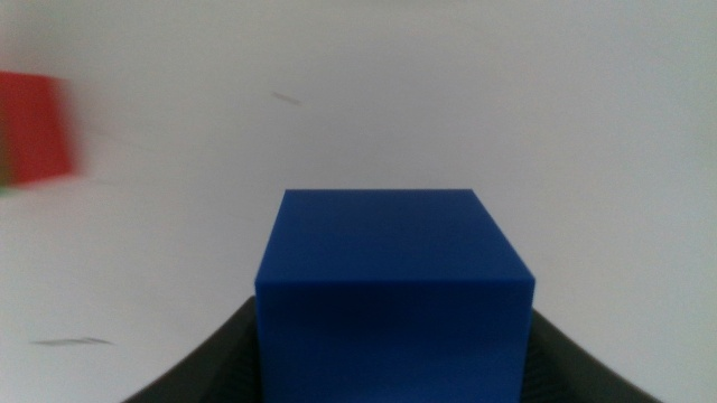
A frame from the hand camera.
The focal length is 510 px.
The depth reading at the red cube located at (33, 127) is 24 centimetres.
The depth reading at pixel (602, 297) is 27 centimetres.
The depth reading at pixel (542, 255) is 27 centimetres.
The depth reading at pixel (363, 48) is 25 centimetres.
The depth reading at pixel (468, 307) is 10 centimetres.
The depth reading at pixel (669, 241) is 27 centimetres.
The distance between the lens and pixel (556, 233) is 27 centimetres.
